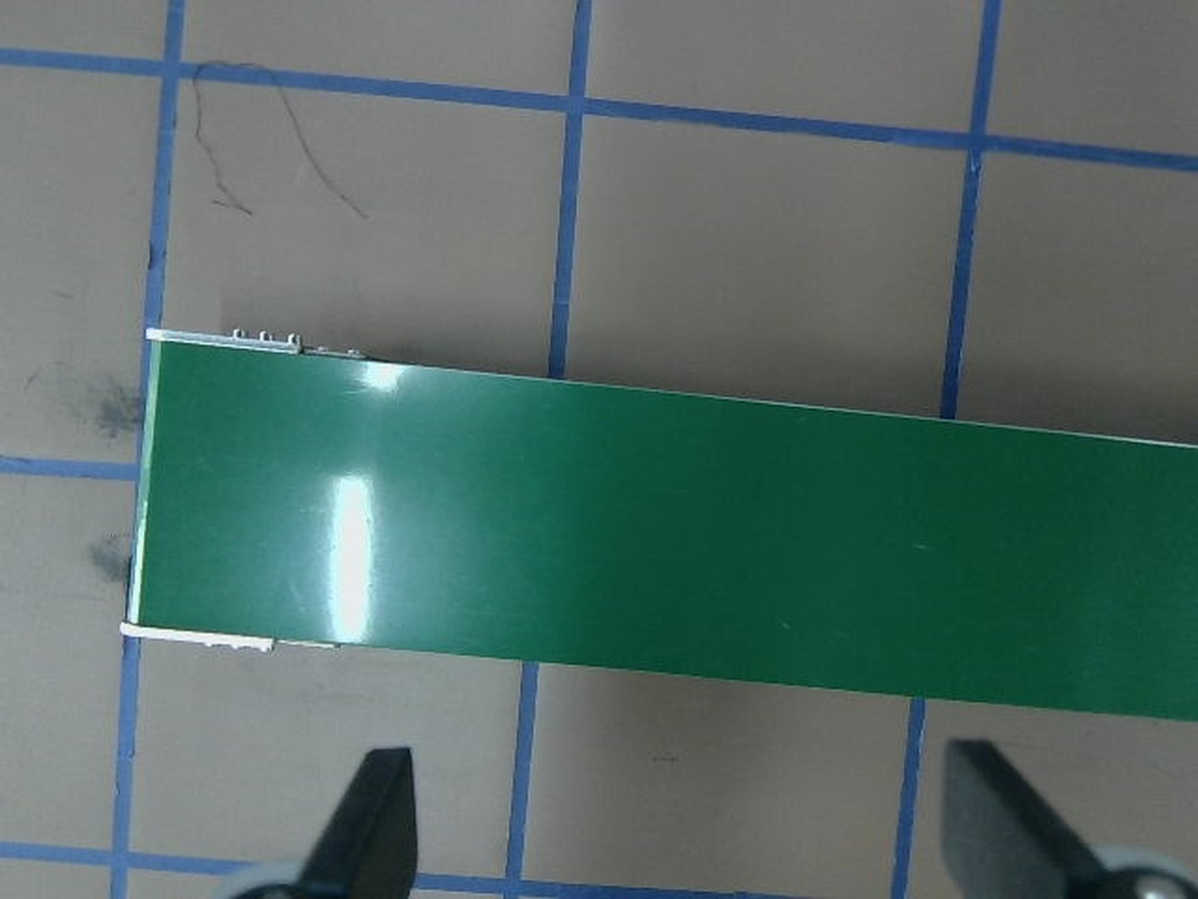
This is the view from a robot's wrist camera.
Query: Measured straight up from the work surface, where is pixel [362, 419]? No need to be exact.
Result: roughly 3in
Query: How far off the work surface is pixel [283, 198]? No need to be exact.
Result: roughly 0in
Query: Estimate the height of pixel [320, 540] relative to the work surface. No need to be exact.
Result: roughly 3in
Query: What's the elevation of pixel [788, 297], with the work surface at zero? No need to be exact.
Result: roughly 0in
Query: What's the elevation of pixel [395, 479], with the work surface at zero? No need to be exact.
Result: roughly 3in
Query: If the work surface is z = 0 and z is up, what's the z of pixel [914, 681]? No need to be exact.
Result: roughly 3in
